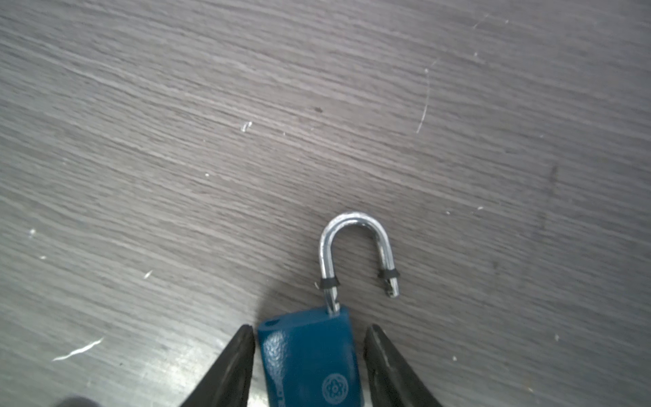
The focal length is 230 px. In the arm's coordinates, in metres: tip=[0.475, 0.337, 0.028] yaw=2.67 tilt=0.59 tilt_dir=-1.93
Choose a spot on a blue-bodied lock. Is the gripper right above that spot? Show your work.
Blue-bodied lock: pixel (306, 340)
Spot straight below the gripper: (308, 336)
Offset right in the image ~ 0.000 m
Offset up in the image ~ 0.003 m
Image right, in the arm's axes = (cos(yaw), sin(yaw)) = (cos(2.67), sin(2.67)) = (-0.891, 0.454)
Image up, in the arm's axes = (-sin(yaw), cos(yaw)) = (-0.454, -0.891)
Move = offset right * image right + offset up * image up = 0.000 * (-0.891, 0.454) + 0.003 * (-0.454, -0.891) = (-0.001, -0.003) m
Goal = tip + move = (0.475, 0.337) + (-0.001, -0.003) = (0.474, 0.334) m
Distance to move = sqrt((-0.001)**2 + (-0.003)**2) = 0.003 m
Lined up (within 0.02 m)? 0.003 < 0.02, so yes
